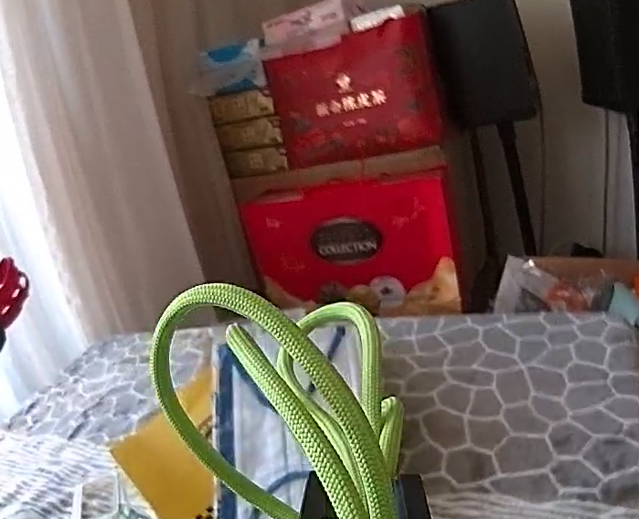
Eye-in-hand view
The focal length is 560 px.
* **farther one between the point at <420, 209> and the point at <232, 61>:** The point at <232, 61>.
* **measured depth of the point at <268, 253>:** 912 millimeters.
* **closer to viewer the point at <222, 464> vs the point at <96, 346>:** The point at <222, 464>.
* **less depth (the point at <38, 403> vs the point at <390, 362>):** The point at <390, 362>.
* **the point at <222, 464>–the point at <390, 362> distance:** 312 millimeters.
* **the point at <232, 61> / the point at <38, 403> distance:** 654 millimeters.
